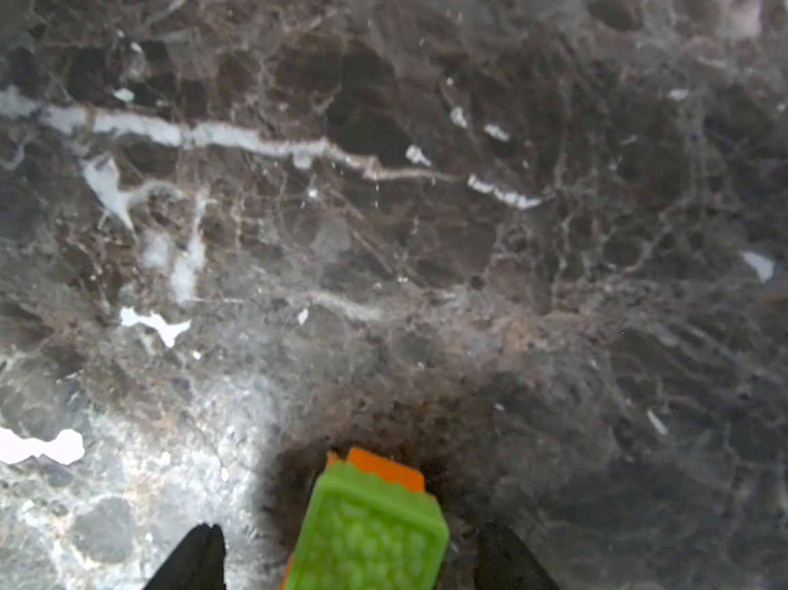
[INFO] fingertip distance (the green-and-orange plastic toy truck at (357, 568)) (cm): 1.2
